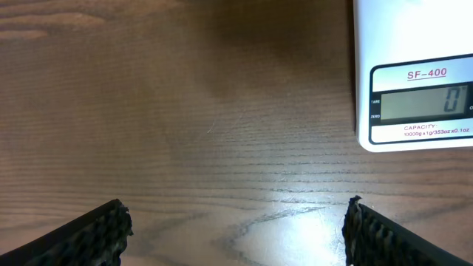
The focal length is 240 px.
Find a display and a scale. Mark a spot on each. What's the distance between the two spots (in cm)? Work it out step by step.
Display: pixel (442, 100), depth ≈ 15.5 cm
Scale: pixel (414, 33), depth ≈ 14.7 cm
Offset in the image plane ≈ 4.7 cm
Depth offset = 15.5 - 14.7 = 0.8 cm
Straight-line distance = sqrt(offset in the image plane^2 + depth offset^2) = sqrt(4.7^2 + 0.8^2) = 4.8 cm
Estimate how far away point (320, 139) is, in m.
0.192
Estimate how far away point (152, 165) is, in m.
0.223
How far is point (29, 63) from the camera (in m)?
0.224
